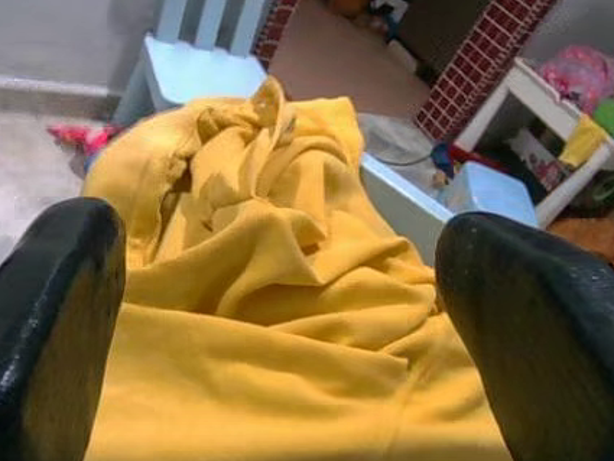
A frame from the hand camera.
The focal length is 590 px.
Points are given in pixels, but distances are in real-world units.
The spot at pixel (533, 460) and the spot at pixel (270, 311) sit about 19.1 centimeters from each other.
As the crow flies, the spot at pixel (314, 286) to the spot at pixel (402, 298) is 4.6 centimeters.
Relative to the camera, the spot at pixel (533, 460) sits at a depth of 8.2 centimeters.
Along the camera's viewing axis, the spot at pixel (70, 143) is 128.4 centimeters out.
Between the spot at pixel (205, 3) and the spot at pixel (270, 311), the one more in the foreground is the spot at pixel (270, 311).
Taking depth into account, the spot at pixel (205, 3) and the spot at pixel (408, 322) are 113.7 centimeters apart.
